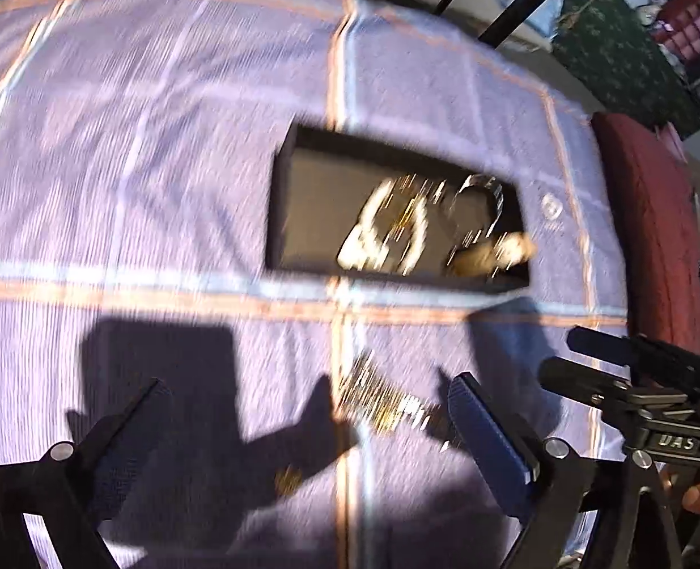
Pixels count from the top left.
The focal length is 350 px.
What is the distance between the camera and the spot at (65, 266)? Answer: approx. 6.0 inches
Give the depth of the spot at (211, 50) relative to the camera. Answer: approx. 8.5 inches
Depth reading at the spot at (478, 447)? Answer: approx. 3.4 inches
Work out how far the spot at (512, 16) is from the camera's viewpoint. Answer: approx. 17.3 inches
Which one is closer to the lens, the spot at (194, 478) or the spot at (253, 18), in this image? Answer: the spot at (194, 478)
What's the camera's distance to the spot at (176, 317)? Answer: approx. 7.0 inches
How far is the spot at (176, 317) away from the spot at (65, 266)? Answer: approx. 3.0 inches
